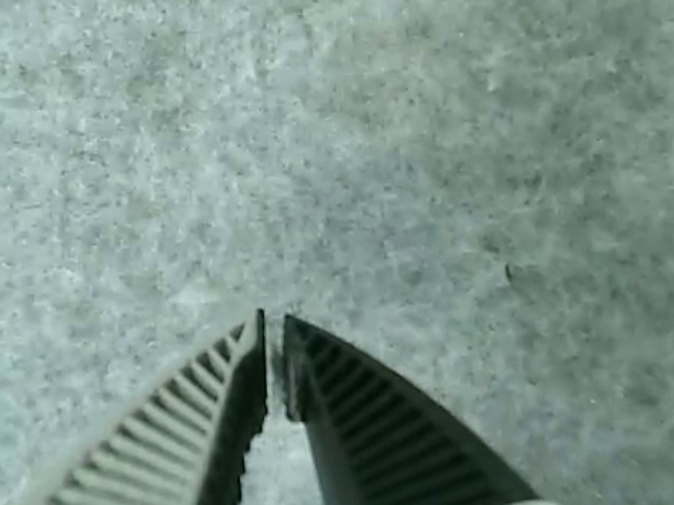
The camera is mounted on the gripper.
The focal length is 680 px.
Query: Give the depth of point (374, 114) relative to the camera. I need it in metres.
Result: 0.155 m
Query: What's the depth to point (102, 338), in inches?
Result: 6.4 in
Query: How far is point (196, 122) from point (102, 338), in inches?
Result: 2.2 in
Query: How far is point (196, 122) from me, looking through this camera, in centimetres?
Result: 15.7 cm
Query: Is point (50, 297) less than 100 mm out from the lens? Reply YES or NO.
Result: NO
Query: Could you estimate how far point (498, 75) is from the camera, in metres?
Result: 0.152 m
